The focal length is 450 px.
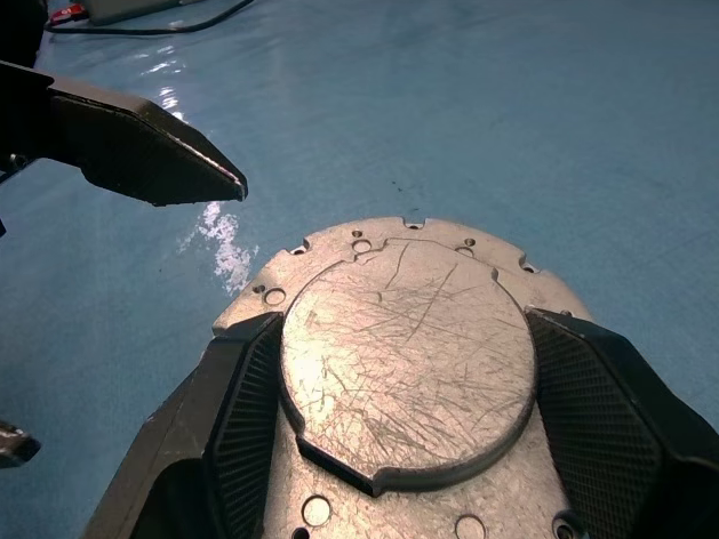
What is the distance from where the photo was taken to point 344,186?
229 mm

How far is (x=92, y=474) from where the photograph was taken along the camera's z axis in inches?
5.20

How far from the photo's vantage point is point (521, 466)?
0.084 m

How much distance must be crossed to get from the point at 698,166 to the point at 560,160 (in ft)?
0.200

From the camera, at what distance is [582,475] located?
7.7cm

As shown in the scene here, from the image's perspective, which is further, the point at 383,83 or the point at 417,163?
the point at 383,83

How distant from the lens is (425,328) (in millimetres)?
99

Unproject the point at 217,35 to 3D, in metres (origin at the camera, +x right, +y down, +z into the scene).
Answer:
(-0.142, -0.235, 0.450)

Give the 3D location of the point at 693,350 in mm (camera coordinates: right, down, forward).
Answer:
(106, 26, 144)

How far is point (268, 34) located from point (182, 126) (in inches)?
14.87

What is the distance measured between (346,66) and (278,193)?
0.555 ft

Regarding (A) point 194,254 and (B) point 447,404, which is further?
(A) point 194,254

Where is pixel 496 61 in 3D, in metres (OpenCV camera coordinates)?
(0.099, -0.150, 0.323)

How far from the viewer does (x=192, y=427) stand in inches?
2.57

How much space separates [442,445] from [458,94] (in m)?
0.259

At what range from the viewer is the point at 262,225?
21.2 centimetres

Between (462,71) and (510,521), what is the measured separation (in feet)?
1.001

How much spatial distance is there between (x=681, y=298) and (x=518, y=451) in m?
0.113

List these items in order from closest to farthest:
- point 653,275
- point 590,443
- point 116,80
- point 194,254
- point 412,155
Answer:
point 590,443 → point 653,275 → point 194,254 → point 412,155 → point 116,80

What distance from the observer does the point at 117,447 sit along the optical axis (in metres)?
0.138

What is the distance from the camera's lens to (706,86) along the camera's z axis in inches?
10.47

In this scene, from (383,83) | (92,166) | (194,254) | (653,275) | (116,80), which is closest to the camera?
(92,166)

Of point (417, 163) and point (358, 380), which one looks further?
point (417, 163)
